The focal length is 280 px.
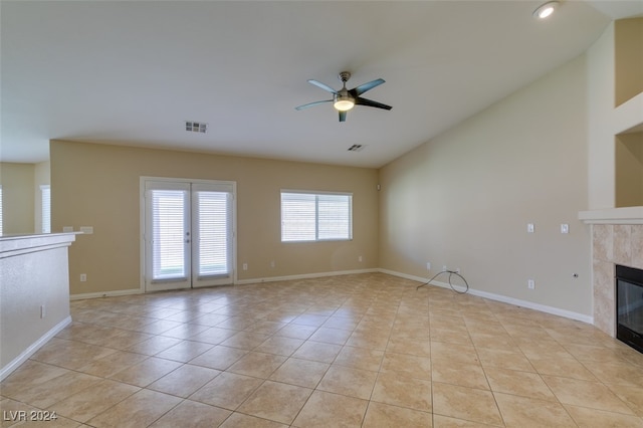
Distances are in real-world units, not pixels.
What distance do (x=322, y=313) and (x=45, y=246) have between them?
3.39m

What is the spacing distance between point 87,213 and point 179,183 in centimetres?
153

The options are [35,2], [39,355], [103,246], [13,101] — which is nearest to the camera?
[35,2]

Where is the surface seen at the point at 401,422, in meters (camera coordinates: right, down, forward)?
(0.52, 1.37, 1.85)

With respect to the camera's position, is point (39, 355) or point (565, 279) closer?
point (39, 355)

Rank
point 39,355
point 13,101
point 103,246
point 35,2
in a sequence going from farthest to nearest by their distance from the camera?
1. point 103,246
2. point 13,101
3. point 39,355
4. point 35,2

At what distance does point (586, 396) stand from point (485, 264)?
2.91 metres

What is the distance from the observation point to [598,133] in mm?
3477

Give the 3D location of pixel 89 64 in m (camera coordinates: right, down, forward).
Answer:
(-2.48, -1.60, 3.03)

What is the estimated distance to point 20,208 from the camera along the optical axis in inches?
236

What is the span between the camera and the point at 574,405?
2.01m

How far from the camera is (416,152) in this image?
20.6 ft

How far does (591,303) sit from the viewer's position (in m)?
3.59

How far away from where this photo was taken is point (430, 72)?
3.72 m

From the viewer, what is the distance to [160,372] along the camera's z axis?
250cm

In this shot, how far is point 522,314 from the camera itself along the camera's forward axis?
3945mm

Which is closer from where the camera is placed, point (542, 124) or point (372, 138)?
point (542, 124)

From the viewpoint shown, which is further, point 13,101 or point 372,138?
point 372,138

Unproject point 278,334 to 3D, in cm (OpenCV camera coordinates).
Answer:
(-50, 141, 333)

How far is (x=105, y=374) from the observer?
97.0 inches

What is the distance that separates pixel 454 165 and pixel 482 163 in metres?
0.56

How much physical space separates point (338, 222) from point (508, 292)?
12.4ft

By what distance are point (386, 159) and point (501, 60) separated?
11.1ft
